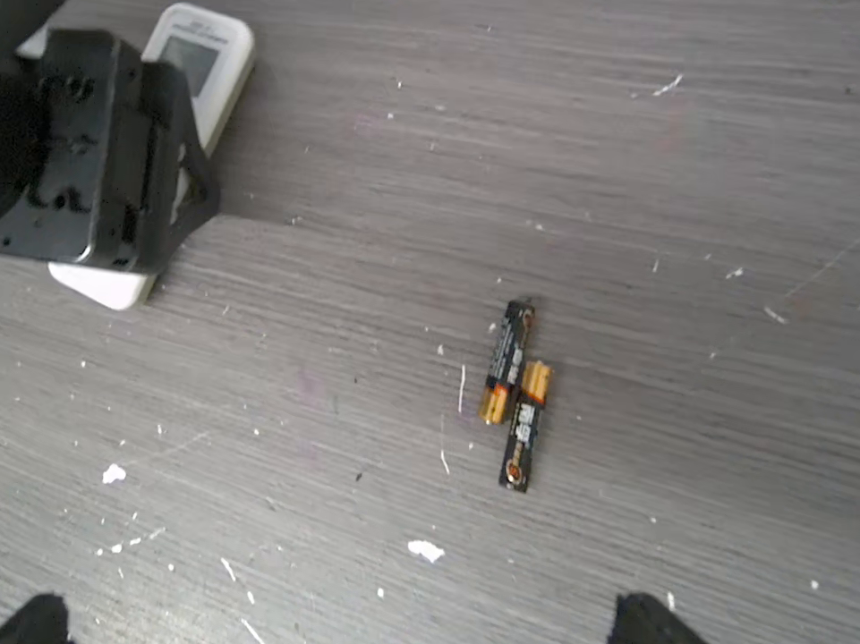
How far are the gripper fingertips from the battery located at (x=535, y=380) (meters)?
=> 0.141
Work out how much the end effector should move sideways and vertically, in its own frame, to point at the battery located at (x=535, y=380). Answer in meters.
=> right by 0.071, down by 0.040
